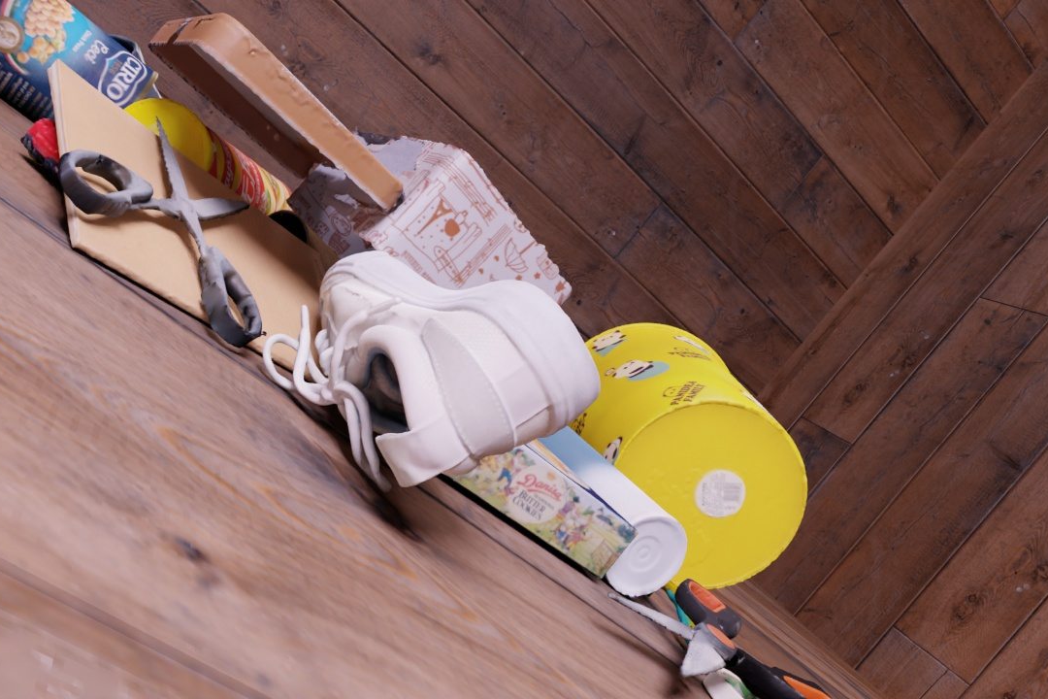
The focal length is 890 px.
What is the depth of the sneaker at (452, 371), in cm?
42.4
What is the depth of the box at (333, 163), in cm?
55.1
